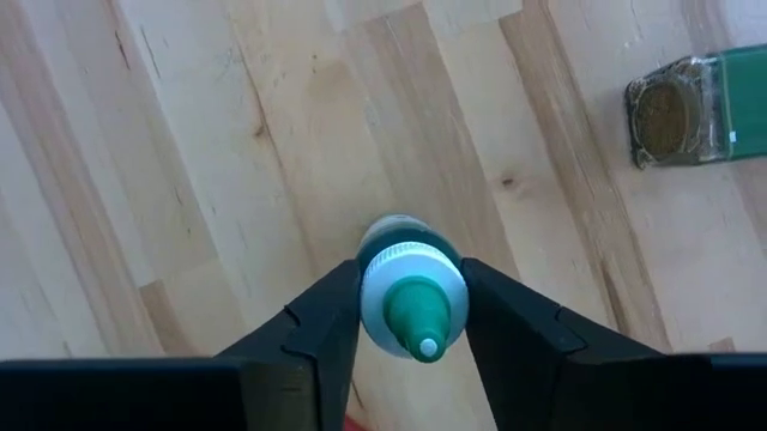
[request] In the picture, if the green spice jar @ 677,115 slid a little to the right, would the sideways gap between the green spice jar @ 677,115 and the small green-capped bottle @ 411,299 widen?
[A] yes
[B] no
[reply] A
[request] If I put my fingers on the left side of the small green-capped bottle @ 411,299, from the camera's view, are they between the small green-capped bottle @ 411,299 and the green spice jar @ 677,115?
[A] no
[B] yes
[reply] A
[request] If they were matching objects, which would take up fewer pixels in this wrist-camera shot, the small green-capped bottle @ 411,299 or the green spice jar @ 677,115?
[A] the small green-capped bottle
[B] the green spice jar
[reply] B
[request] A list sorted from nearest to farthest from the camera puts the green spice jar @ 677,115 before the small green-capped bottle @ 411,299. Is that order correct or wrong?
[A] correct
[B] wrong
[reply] B
